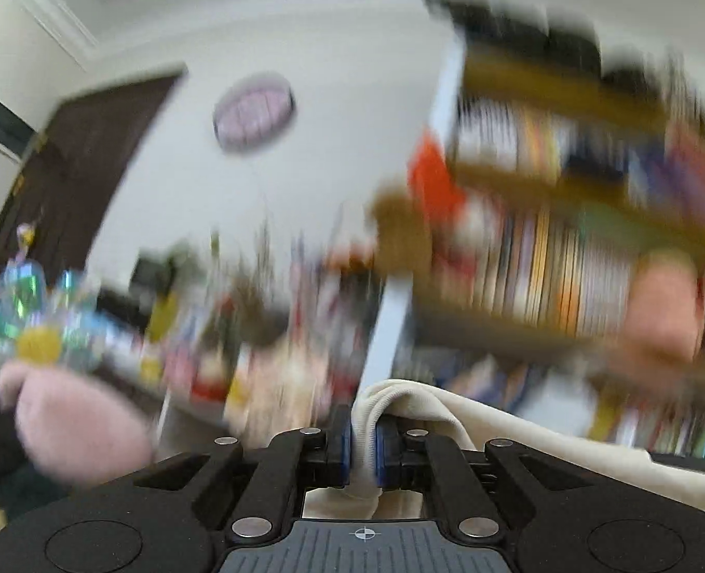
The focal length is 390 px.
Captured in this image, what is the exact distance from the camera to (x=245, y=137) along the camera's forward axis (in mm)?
1138

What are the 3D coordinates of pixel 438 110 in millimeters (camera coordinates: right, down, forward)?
(168, -358, 712)

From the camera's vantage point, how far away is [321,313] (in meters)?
0.85

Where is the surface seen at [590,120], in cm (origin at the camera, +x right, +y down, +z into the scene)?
(55.8, -41.1, 73.9)

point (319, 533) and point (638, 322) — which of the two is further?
point (638, 322)

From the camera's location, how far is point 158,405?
71.6 cm

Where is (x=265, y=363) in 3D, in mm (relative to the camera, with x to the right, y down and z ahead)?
(-145, 125, 624)

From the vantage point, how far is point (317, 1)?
4.117 ft

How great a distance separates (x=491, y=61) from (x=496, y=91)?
76 mm

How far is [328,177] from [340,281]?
1.138ft

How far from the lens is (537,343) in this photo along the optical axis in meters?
0.59

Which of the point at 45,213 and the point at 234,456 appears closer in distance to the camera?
the point at 234,456

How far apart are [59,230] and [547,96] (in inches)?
67.33

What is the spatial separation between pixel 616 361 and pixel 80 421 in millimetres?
892

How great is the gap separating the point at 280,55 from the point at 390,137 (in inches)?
23.89

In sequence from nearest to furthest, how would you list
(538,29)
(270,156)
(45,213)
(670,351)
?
(670,351) → (538,29) → (270,156) → (45,213)

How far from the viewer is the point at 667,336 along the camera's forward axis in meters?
0.48

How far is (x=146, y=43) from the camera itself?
146.1 cm

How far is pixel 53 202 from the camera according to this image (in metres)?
1.28

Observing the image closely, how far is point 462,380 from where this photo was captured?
61.4 centimetres

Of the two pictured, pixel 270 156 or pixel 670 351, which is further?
pixel 270 156

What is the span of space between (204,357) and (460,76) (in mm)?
809

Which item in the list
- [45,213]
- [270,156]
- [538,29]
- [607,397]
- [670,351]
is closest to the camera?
[670,351]
